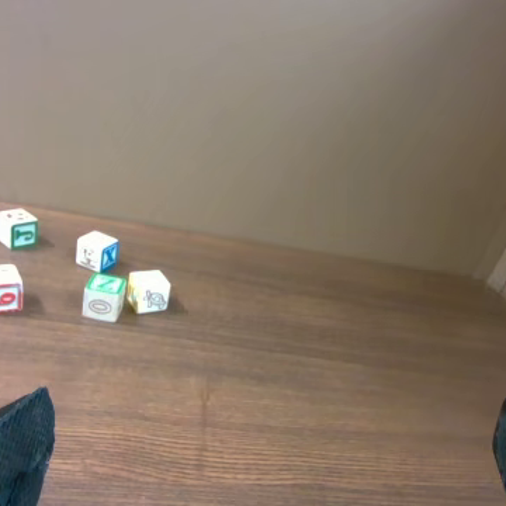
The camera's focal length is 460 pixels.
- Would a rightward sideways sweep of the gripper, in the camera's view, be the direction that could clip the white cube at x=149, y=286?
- No
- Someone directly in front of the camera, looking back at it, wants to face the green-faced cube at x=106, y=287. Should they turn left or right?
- Right
